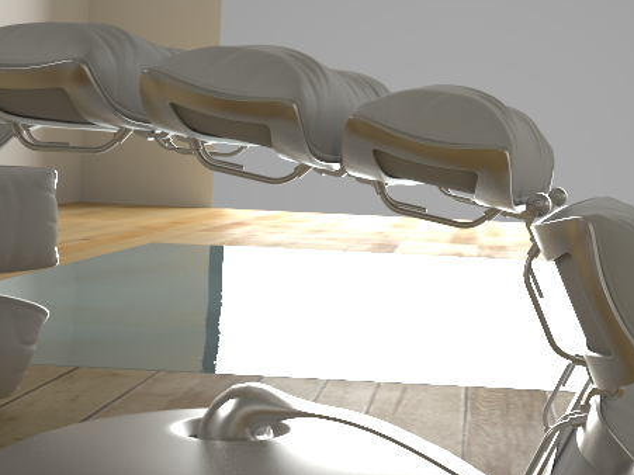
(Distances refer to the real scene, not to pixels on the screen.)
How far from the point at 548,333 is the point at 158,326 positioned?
1469 mm

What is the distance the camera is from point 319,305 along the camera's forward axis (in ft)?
9.07

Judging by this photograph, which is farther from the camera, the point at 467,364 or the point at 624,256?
the point at 467,364

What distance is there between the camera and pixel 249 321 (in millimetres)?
2481

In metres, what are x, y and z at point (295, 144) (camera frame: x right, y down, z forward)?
(-0.02, -0.07, 0.94)

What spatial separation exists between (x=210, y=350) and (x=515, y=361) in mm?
507

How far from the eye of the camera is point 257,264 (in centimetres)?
369

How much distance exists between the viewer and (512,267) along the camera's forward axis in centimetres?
391

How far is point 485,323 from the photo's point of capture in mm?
2553

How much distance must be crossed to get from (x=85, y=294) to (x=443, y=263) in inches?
57.5

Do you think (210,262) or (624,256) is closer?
(624,256)

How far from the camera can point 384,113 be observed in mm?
906

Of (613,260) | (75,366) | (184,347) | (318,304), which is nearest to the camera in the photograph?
(613,260)

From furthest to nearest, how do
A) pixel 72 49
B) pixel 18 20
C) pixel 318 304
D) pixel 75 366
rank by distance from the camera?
pixel 18 20, pixel 318 304, pixel 75 366, pixel 72 49

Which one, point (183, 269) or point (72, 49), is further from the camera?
point (183, 269)

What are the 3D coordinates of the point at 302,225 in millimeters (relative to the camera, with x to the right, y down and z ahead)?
(-60, -56, 5733)

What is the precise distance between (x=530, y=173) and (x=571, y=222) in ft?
0.73

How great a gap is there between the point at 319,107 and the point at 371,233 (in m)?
4.35

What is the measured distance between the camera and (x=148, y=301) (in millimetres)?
2740

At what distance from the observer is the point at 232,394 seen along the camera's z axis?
121 cm

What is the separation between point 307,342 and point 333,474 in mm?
1115

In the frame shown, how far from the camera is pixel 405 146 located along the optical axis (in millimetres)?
896

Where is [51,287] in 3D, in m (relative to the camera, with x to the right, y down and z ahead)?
(-0.60, 0.11, 2.94)
